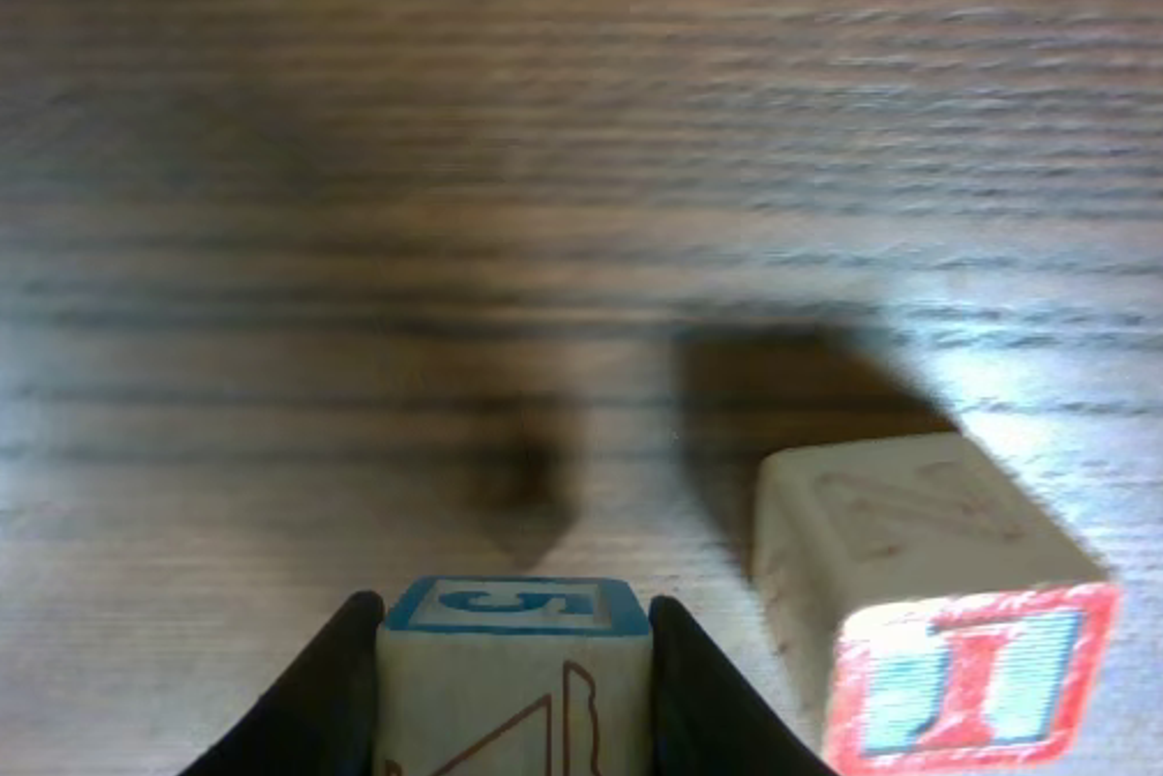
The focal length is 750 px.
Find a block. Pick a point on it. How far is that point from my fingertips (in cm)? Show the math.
Where the fingertips would meet: pixel (510, 635), depth ≈ 9.5 cm
Block: pixel (511, 652), depth ≈ 8.0 cm
Ahead = object depth - fingertip depth = 8.0 - 9.5 = -1.5 cm
Right of the fingertips ≈ 0.0 cm
Down from the fingertips ≈ -0.3 cm
Straight-line distance = sqrt(ahead^2 + right^2 + down^2) = sqrt((-1.5)^2 + 0.0^2 + (-0.3)^2) = 1.5 cm
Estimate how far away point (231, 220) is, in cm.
9.2
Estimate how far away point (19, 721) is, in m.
0.131
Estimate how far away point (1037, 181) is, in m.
0.091
